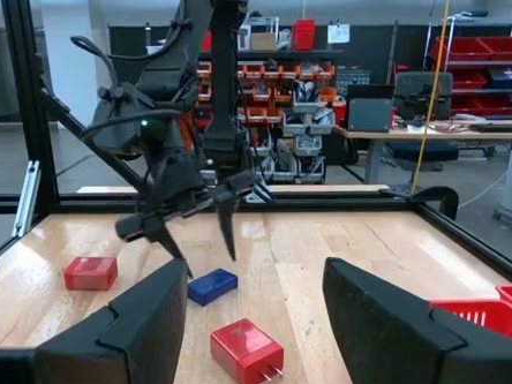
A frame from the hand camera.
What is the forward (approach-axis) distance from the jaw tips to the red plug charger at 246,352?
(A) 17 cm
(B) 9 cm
(A) 17 cm
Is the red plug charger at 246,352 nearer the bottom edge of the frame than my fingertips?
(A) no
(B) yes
(B) yes
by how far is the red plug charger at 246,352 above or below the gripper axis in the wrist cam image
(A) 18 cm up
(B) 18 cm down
(B) 18 cm down
